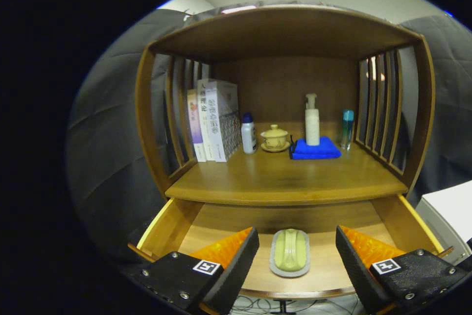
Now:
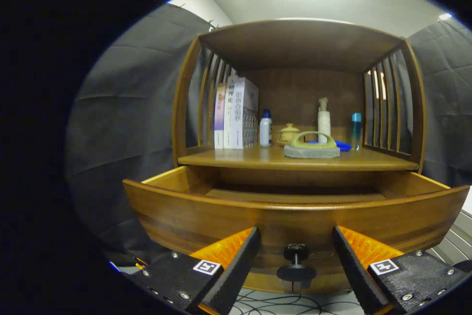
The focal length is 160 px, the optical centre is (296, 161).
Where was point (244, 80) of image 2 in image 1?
[215, 84]
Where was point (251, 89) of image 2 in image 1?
[227, 89]
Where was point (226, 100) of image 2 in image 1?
[200, 109]
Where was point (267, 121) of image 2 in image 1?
[249, 126]
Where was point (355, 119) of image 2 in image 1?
[347, 117]
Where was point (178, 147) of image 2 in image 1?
[159, 178]
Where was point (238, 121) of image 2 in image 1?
[216, 133]
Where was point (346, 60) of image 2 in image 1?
[340, 49]
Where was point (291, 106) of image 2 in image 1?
[274, 101]
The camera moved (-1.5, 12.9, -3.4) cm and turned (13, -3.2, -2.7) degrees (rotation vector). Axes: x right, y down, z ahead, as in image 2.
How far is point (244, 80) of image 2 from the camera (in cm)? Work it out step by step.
Same point in image 1: (215, 84)
Lens distortion: too large to triangulate
Depth by eye ≈ 40.5 cm
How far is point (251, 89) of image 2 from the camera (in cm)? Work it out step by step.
Same point in image 1: (227, 89)
Lens distortion: too large to triangulate
Depth by eye ≈ 48.0 cm
